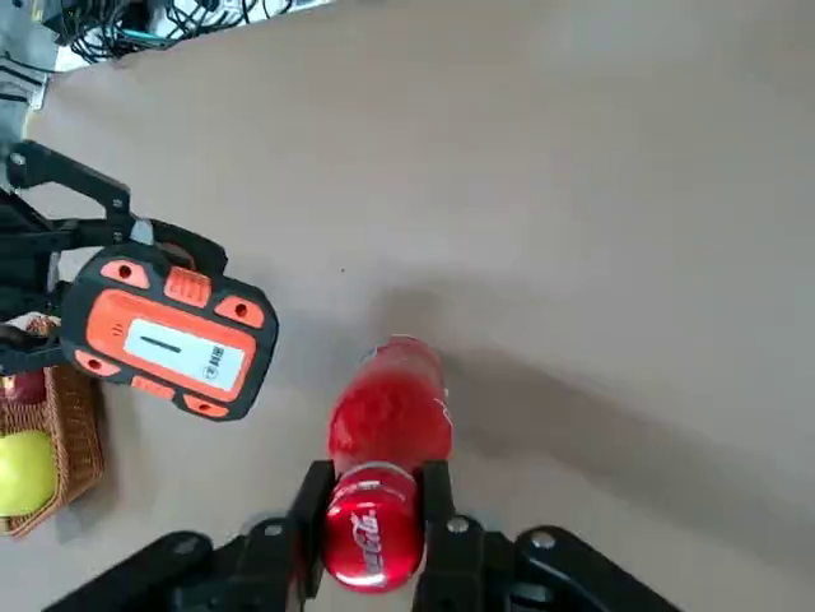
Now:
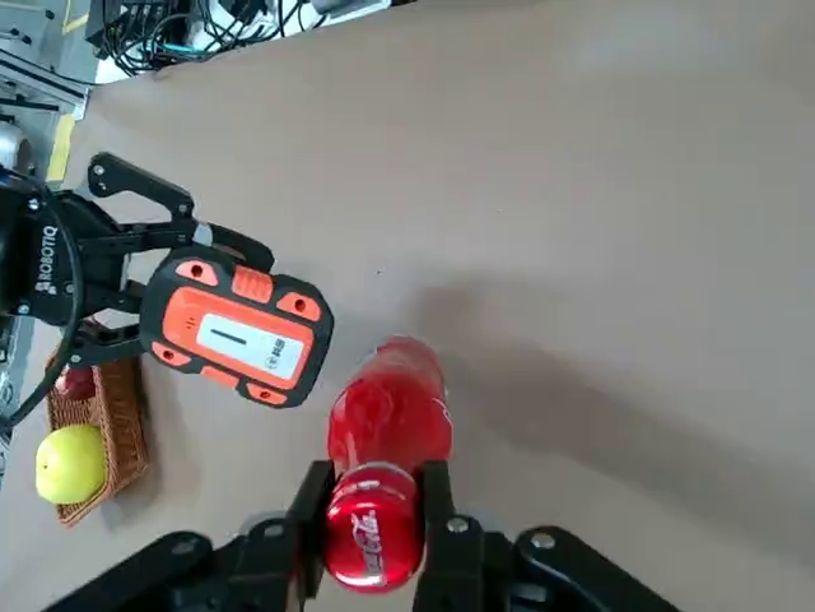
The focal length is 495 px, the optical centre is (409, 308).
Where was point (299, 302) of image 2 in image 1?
[241, 307]
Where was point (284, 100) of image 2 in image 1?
[249, 91]
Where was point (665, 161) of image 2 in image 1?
[637, 159]
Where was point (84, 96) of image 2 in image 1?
[42, 84]
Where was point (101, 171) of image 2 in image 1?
[21, 161]
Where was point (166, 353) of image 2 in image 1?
[91, 362]
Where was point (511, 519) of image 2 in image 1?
hidden
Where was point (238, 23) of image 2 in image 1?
[201, 9]
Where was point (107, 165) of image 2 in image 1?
[29, 154]
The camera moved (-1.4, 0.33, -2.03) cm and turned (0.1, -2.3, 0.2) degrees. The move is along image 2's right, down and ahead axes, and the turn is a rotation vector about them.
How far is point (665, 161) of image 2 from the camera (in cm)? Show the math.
Match in image 1: (637, 159)
Lens distortion: small
With the camera's turn undone = (637, 159) rotated by (-0.1, 2.3, -0.2) degrees = (661, 156)
Parallax in y = 156 - 161 = -5 px, too small to triangulate
Depth by eye ≈ 36.5 cm
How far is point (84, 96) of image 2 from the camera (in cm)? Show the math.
Match in image 1: (42, 84)
Lens distortion: small
With the camera's turn undone = (42, 84) rotated by (-0.1, 2.3, -0.2) degrees = (71, 93)
Parallax in x = 71 - 84 = -13 px
Pixels from centre = 71 - 409 = -338 px
Depth = (focal length · move right - pixels from centre · move ahead) / parallax = (495 · (-1.4) - (-338) · (-2.03)) / (-13) = (-693 - 686.14) / (-13) = -1379.14 / (-13) = 106.1 cm
